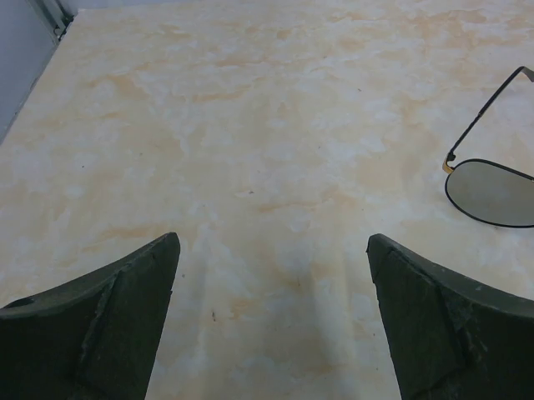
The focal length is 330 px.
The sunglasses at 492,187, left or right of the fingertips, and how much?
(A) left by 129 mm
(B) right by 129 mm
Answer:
(B)
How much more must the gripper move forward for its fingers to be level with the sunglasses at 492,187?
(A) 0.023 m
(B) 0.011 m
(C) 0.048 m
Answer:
(C)
